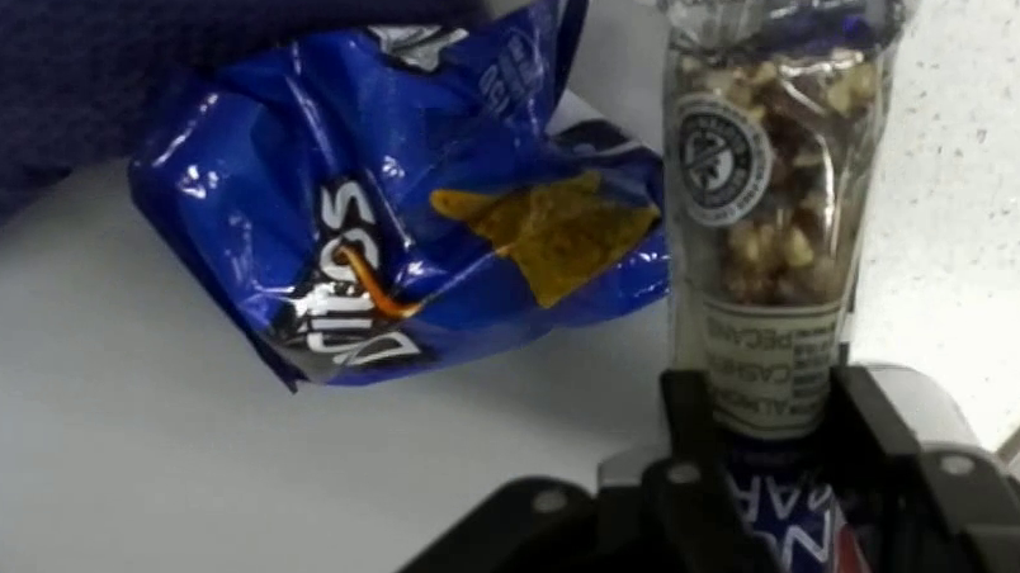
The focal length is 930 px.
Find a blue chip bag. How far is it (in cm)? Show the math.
Position in the image: (402, 206)
Edge pixels: (173, 249), (631, 140)
Span in pixels = √((631 − 173)² + (249 − 140)²) = 471 px
Real span ≈ 11.1 cm
Depth = focal length × real span ÷ span in pixels = 930 × 11.1 ÷ 471 = 21.9 cm
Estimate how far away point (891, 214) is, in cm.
27.4
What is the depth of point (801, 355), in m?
0.154
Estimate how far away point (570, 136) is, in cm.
21.9
